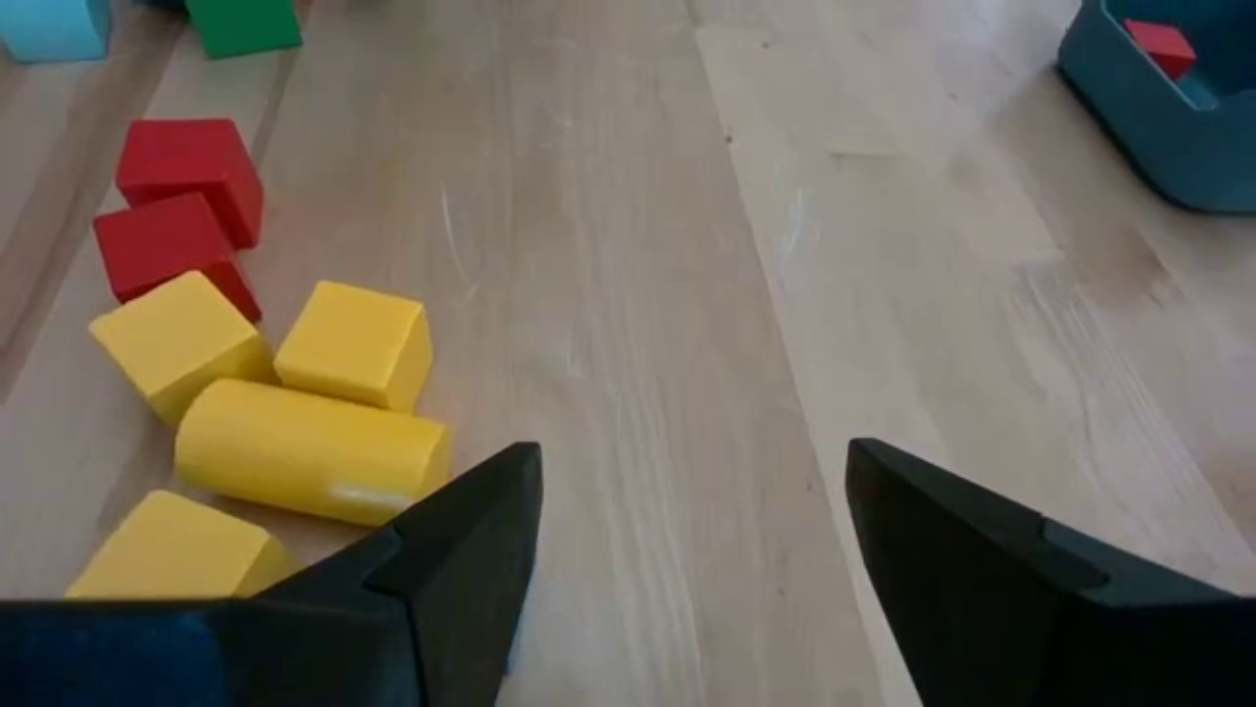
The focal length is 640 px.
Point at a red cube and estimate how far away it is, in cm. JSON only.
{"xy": [185, 156], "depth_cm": 19.7}
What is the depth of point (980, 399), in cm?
22.5
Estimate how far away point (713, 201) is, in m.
0.261
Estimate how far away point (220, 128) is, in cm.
20.5
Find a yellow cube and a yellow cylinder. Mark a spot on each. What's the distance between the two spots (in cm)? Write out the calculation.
Yellow cube: pixel (356, 352), depth ≈ 16.8 cm
Yellow cylinder: pixel (295, 450), depth ≈ 15.5 cm
Offset in the image plane ≈ 2.6 cm
Depth offset = 16.8 − 15.5 = 1.3 cm
Distance = √(offset in the image plane² + depth offset²) = √(2.6² + 1.3²) = 2.9 cm
